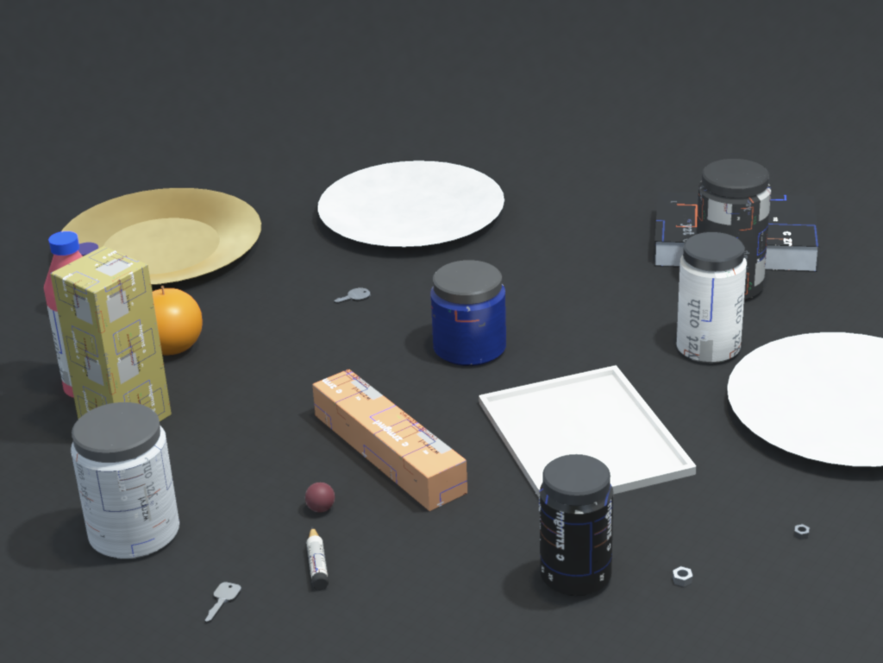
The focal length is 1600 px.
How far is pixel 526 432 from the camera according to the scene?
167.2 centimetres

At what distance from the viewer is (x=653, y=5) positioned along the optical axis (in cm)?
272.6

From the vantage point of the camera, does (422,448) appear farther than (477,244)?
No

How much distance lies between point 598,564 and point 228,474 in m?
0.414

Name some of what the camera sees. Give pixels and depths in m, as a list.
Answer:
- ball (320, 497): 1.558 m
- marker (316, 561): 1.489 m

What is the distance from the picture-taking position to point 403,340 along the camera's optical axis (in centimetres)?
184.1

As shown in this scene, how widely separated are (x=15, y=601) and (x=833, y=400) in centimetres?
85.4

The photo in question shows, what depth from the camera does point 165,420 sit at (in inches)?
67.79

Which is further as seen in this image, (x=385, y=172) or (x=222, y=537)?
(x=385, y=172)

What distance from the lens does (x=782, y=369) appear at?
1.743 m

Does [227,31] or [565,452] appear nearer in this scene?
[565,452]

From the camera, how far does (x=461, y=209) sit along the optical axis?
2105 millimetres

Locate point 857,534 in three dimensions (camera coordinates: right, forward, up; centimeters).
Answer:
(39.3, 151.4, -19.2)

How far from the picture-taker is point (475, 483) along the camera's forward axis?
5.270 ft

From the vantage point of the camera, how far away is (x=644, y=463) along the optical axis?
1.618m

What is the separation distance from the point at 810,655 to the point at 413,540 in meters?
0.385

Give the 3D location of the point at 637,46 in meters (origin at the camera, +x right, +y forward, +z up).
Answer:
(0.315, 2.574, 0.457)

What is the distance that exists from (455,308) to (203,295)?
0.364m
